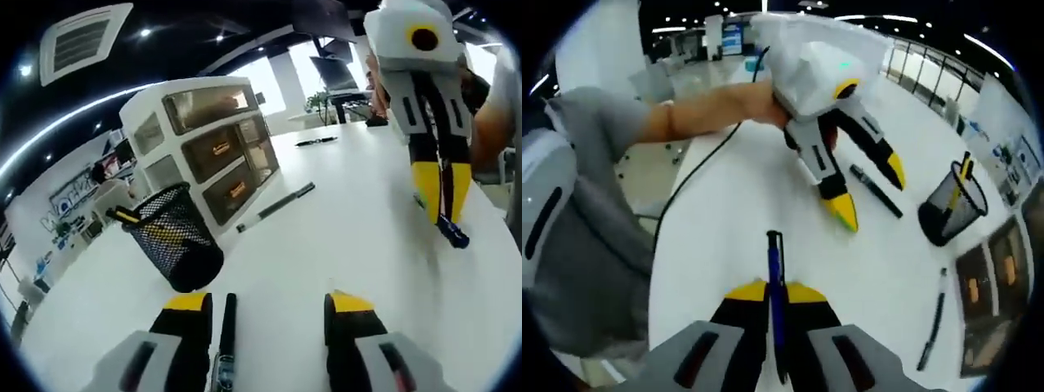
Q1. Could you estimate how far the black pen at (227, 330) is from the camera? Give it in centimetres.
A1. 11.5cm

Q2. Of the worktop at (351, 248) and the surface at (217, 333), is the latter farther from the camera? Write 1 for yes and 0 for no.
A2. 0

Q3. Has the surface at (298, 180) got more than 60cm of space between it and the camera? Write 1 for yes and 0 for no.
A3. 0

